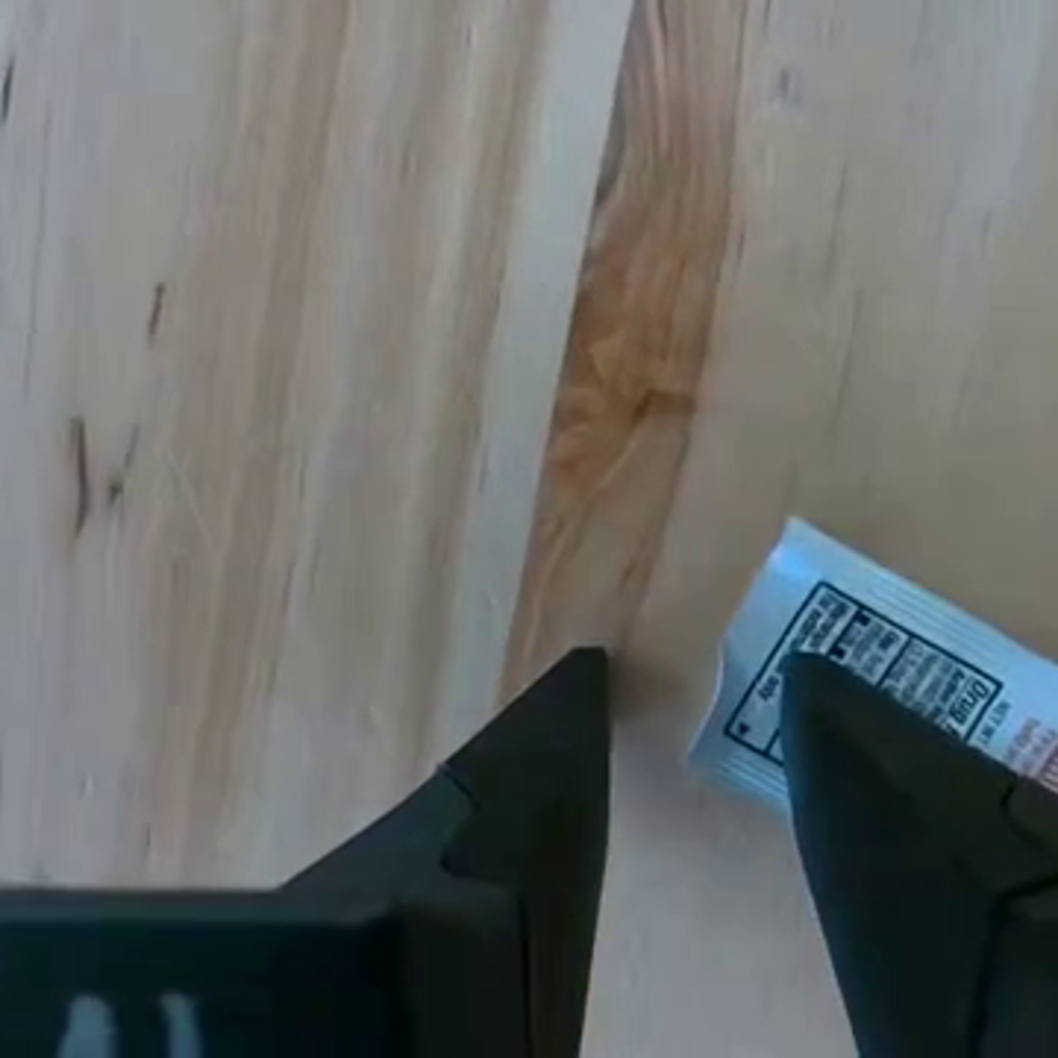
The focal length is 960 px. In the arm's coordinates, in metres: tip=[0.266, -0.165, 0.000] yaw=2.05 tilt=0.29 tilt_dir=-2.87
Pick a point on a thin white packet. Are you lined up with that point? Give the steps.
Thin white packet: pixel (830, 603)
Where the gripper would land: (712, 705)
Gap right in the image ≈ 0.013 m
Gap up in the image ≈ 0.011 m
Image right, in the arm's axes = (cos(yaw), sin(yaw)) = (cos(2.05), sin(2.05)) = (-0.461, 0.887)
Image up, in the arm's axes = (-sin(yaw), cos(yaw)) = (-0.887, -0.461)
Move = gap right * image right + gap up * image up = 0.013 * (-0.461, 0.887) + 0.011 * (-0.887, -0.461) = (-0.016, 0.006) m
New position = tip + move = (0.266, -0.165) + (-0.016, 0.006) = (0.250, -0.159) m
Length of the move = sqrt((-0.016)^2 + 0.006^2) = 0.017 m
Lined up (within 0.02 m)? 0.017 < 0.02, so yes
